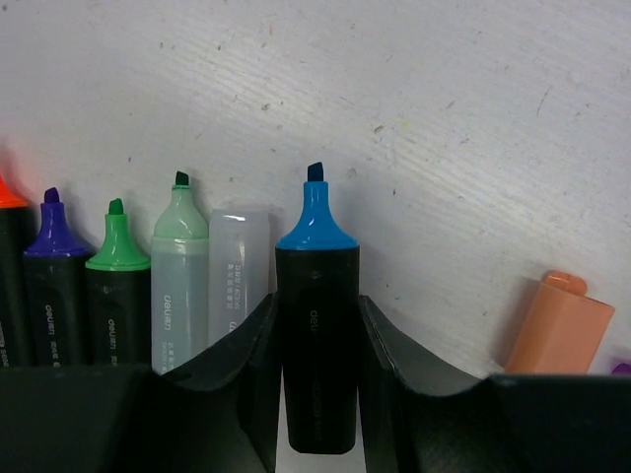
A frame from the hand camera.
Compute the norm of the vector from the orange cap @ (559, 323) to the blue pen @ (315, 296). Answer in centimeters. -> 8 cm
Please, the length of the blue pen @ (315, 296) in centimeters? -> 10 cm
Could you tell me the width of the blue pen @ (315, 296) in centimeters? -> 3 cm
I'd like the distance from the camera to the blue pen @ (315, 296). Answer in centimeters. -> 12 cm
